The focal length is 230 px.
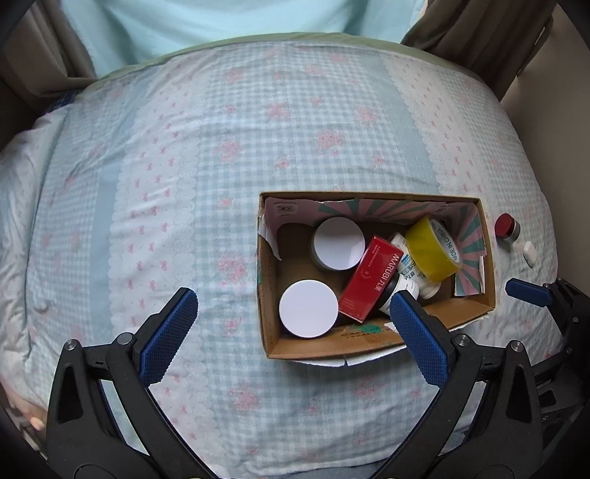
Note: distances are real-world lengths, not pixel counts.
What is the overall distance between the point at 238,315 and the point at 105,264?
0.842 feet

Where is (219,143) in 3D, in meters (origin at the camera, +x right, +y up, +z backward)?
(-0.129, 0.160, -0.348)

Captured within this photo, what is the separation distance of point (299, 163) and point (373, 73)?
321 mm

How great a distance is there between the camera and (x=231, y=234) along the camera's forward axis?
31.9 cm

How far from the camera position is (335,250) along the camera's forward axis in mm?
279

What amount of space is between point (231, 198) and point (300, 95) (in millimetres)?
242

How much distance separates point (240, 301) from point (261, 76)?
43.2 cm

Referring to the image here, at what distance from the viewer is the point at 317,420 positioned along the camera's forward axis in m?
0.259

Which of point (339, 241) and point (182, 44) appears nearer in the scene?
point (339, 241)

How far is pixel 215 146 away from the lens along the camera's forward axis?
1.140 feet

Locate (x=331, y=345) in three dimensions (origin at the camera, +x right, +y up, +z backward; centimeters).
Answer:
(3.8, -11.2, -22.1)

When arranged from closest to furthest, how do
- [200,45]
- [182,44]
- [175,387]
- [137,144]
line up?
1. [175,387]
2. [137,144]
3. [200,45]
4. [182,44]

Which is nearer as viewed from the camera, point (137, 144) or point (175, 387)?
point (175, 387)

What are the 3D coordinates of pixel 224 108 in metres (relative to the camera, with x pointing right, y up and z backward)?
(-0.132, 0.245, -0.365)

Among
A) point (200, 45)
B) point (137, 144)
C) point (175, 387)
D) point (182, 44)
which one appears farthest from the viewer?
point (182, 44)

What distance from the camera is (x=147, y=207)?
0.321 metres

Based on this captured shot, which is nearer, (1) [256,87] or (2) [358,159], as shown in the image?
(2) [358,159]

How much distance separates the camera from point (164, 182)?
0.331 metres

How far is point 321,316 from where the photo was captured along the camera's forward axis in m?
0.249

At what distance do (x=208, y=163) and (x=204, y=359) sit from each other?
0.994 ft

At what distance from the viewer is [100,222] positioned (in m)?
0.310

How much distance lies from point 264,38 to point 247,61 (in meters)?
0.120

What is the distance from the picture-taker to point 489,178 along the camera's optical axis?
1.184 ft
